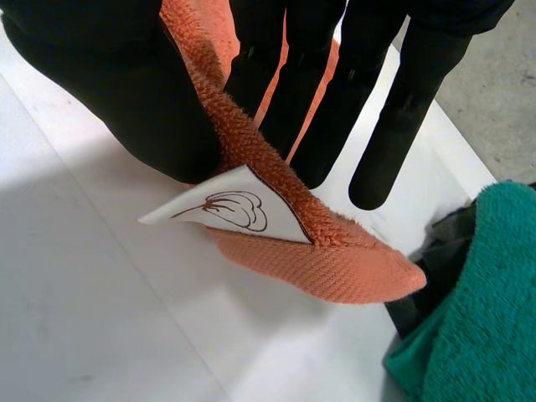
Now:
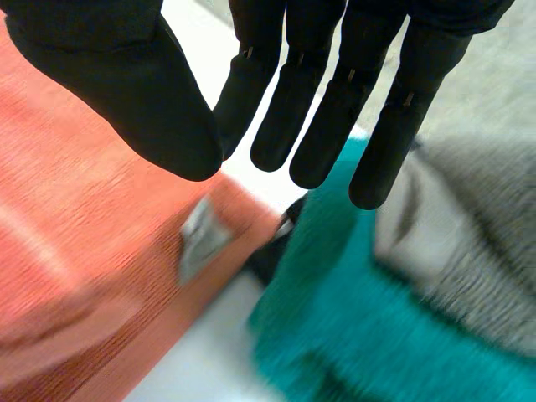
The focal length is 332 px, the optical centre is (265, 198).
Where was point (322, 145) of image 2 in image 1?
moved
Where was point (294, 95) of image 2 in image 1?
moved
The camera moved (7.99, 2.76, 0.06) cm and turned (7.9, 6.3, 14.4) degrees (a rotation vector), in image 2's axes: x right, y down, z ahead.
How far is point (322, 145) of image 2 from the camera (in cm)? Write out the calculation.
Same point in image 1: it moved, so can't triangulate
Estimated depth ≈ 12.5 cm
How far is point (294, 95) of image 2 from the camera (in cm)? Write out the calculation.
Same point in image 1: it moved, so can't triangulate
Estimated depth ≈ 12.7 cm
